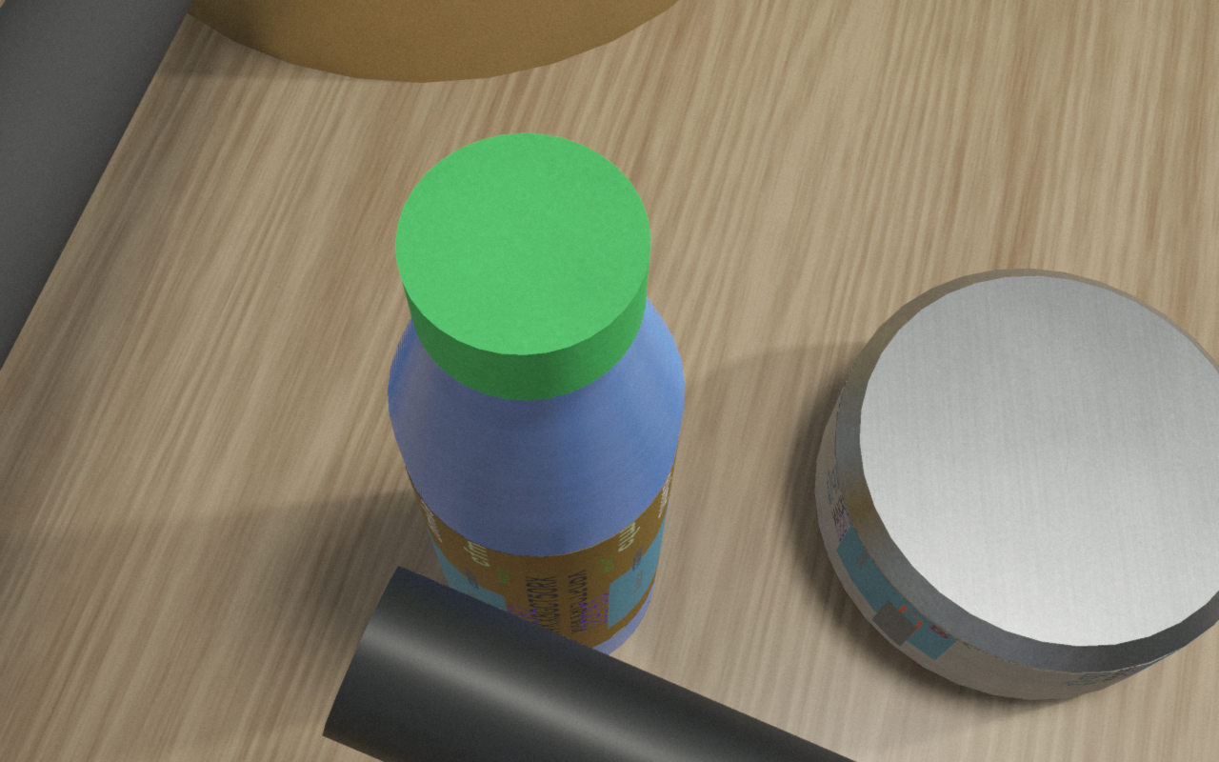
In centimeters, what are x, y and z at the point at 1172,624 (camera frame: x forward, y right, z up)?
(24.3, 10.4, -4.5)

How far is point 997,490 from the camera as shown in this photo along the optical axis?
253 mm

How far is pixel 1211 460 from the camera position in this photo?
25.7 centimetres

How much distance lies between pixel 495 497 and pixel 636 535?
0.035 m

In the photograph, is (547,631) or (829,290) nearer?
(547,631)

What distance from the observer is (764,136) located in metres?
0.328

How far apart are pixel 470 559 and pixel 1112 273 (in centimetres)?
18.4

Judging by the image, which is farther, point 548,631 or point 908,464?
point 908,464

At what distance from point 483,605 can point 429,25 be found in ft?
0.631

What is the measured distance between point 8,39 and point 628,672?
11.5 cm

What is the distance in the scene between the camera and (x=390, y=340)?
304 mm

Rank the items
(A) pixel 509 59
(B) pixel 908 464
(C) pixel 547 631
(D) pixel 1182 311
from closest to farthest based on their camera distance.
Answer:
(C) pixel 547 631 < (B) pixel 908 464 < (D) pixel 1182 311 < (A) pixel 509 59

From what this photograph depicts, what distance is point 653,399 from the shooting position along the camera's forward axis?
0.592 feet

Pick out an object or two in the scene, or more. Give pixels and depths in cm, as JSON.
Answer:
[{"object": "bottle", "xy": [537, 384], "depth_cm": 15.7}]

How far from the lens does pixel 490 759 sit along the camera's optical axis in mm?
149

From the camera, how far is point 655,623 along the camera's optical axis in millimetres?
277

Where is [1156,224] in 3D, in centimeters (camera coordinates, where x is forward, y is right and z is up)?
(31.9, 13.2, 3.8)

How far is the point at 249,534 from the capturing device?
0.932 ft
